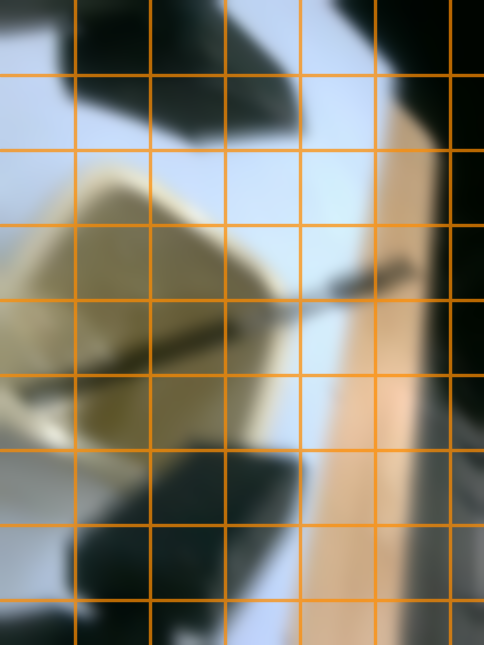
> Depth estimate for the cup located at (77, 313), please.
0.222 meters.
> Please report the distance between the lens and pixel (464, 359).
1.590 meters.
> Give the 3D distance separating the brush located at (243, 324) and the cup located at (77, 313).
0.089 meters.
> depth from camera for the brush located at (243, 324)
0.169 meters.
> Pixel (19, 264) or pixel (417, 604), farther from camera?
Pixel (417, 604).
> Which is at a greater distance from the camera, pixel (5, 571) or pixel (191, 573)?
Pixel (5, 571).
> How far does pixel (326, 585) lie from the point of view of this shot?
0.303 meters.
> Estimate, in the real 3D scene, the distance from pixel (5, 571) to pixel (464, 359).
1.599 meters.
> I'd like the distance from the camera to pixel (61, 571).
0.207 meters.
